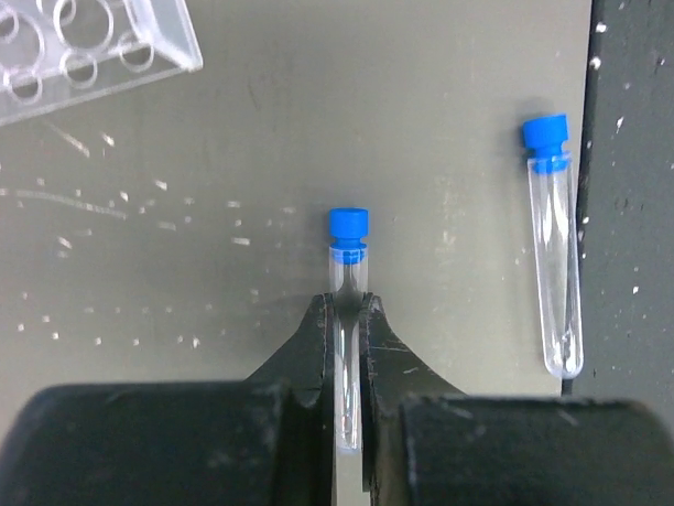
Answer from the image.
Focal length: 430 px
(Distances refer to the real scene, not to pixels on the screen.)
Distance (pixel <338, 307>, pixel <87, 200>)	9 centimeters
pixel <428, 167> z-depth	14 centimeters
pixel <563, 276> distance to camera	15 centimeters
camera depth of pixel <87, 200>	15 centimeters
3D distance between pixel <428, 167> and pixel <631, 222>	7 centimeters
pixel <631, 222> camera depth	14 centimeters
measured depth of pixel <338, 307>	13 centimeters
